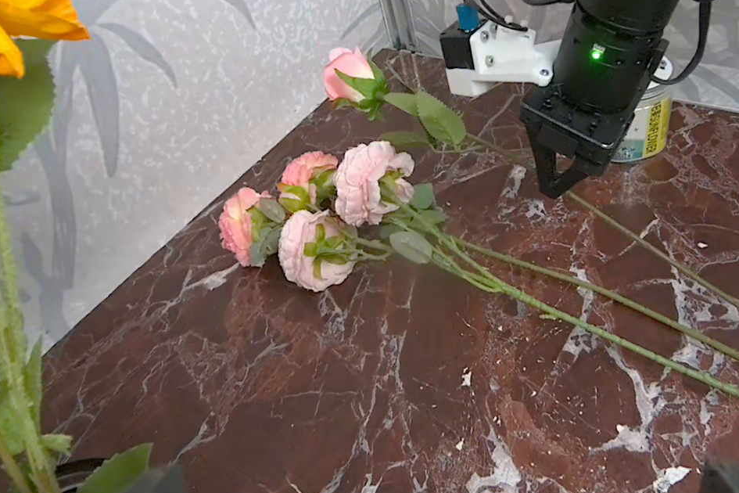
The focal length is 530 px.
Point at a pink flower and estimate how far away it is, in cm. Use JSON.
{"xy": [374, 167], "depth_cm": 47.2}
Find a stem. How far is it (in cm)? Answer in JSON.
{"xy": [557, 274], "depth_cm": 48.1}
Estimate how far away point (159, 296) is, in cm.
55.3
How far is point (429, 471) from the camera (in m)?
0.39
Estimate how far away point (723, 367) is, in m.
0.40
